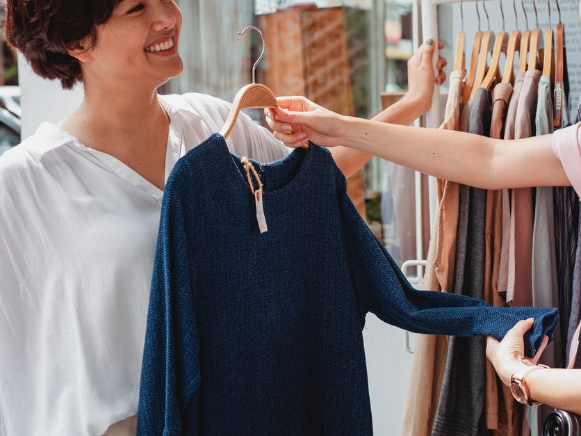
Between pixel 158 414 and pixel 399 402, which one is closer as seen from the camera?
pixel 158 414

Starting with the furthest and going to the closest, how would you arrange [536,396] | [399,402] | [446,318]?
[399,402]
[446,318]
[536,396]

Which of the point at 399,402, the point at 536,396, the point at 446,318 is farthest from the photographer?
the point at 399,402

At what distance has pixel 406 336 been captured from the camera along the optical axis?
2.31 meters

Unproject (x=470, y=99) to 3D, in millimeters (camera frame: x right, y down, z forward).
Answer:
(421, -276, 1743)

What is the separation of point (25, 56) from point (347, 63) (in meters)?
1.78

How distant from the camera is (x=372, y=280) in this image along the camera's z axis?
5.17 ft

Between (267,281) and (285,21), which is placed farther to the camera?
(285,21)

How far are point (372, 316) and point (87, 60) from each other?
1.43m

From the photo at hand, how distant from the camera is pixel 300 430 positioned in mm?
1544

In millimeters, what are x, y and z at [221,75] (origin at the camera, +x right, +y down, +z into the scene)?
(-266, -549, 2930)

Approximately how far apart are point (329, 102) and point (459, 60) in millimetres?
1264

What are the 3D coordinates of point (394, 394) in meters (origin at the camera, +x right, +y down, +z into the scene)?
(0.36, 0.61, 2.57)

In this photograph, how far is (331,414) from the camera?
1.55 m

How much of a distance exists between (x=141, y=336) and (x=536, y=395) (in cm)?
74

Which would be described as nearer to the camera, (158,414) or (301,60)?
(158,414)

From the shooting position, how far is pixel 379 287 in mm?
1563

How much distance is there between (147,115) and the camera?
61.0 inches

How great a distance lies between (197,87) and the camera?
2937mm

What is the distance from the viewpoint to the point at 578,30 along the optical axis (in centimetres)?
248

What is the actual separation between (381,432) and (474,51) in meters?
1.41

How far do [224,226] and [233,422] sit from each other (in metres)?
0.37

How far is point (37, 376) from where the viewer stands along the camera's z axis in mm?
1488
